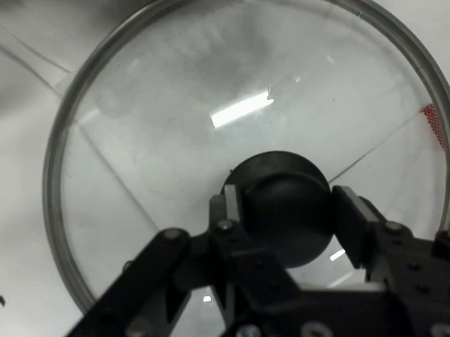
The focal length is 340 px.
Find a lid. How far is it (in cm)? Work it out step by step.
Pixel: (222, 81)
Endpoints: (44, 171), (448, 86)
Apparent size = sqrt((448 - 44)^2 + (171 - 86)^2) = 413 px
Actual size: about 23.9 cm
Depth = focal length * actual size / apparent size = 340 * 23.9 / 413 = 19.7 cm
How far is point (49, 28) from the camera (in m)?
0.196
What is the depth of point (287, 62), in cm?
21.5
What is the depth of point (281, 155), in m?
0.174
